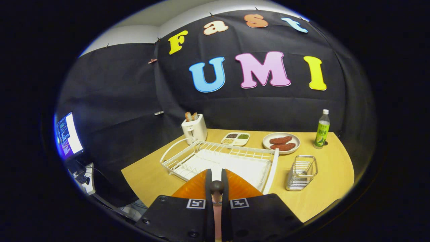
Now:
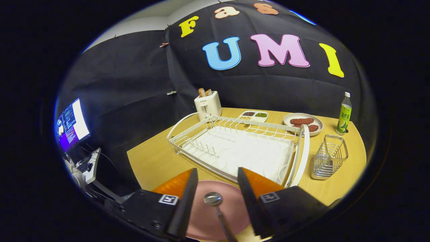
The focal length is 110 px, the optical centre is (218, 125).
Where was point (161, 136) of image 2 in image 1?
[152, 158]
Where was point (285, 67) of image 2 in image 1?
[266, 88]
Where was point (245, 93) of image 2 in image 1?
[228, 115]
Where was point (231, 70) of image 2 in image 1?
[216, 92]
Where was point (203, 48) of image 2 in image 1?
[190, 68]
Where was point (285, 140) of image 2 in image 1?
[263, 160]
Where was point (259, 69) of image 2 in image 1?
[242, 91]
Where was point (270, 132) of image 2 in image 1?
[249, 155]
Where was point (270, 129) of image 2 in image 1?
[249, 152]
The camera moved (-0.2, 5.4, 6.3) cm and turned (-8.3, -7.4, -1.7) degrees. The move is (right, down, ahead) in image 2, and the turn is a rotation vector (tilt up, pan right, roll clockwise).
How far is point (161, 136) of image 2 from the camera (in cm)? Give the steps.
In image 1: (152, 158)
Lens distortion: too large to triangulate
Depth by eye ≈ 62.5 cm
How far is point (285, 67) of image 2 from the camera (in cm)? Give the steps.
In image 1: (266, 88)
Lens distortion: too large to triangulate
Depth by eye ≈ 49.5 cm
